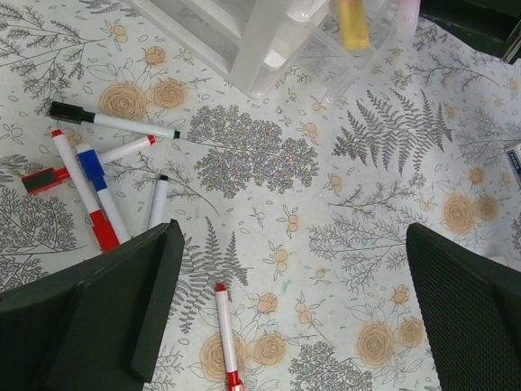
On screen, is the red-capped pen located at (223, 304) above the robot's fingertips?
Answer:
No.
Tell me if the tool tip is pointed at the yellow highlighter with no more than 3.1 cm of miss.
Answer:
No.
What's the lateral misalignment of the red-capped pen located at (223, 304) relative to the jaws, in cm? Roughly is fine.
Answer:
6 cm to the left.
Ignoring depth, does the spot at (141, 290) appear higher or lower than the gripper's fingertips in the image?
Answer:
Lower.
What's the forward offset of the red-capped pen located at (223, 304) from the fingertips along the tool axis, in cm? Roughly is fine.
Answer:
5 cm.
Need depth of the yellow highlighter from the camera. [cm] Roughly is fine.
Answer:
32 cm.
